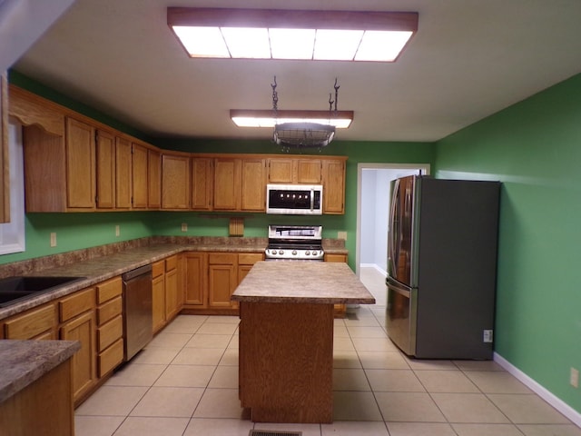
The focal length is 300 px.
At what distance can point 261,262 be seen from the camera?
2904 mm

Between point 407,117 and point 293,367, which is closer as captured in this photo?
point 293,367

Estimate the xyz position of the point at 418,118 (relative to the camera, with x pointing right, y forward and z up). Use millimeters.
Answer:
(1440, 3361, 1115)

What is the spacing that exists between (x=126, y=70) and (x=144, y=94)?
52 cm

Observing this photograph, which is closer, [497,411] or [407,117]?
[497,411]

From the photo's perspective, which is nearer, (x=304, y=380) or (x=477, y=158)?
(x=304, y=380)

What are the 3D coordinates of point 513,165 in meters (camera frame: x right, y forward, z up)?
(2.11, 2.83, 0.49)

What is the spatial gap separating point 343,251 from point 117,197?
111 inches

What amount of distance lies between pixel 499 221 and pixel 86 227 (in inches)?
166

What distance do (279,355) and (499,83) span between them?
268cm

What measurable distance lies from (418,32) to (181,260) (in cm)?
355

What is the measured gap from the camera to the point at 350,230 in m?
4.62

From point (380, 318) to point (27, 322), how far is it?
3775 mm

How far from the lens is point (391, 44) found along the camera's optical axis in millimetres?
1719

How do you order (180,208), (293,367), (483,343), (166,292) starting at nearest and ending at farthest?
(293,367)
(483,343)
(166,292)
(180,208)

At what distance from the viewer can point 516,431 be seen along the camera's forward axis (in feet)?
6.68

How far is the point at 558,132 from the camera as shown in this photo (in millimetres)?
2350

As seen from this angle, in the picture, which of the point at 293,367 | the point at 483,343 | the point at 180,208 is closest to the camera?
the point at 293,367

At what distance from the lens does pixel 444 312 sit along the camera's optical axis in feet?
9.77

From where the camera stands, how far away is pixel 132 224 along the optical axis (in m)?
4.07

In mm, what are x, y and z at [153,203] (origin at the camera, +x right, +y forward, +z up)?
(-1807, 3965, 186)

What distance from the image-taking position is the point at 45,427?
1012 mm

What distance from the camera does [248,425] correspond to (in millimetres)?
2037
